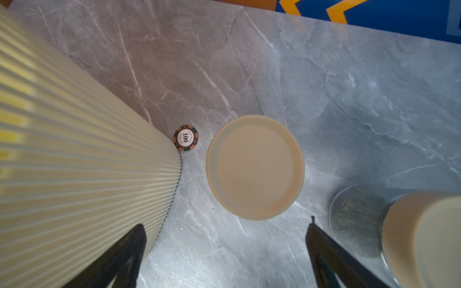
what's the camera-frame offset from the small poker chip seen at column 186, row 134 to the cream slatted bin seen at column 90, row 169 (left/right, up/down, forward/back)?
0.4 inches left, 0.9 inches down, 6.8 inches back.

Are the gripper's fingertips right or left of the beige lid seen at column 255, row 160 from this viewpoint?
Left.

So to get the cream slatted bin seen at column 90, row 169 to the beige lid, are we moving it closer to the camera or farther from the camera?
Farther.

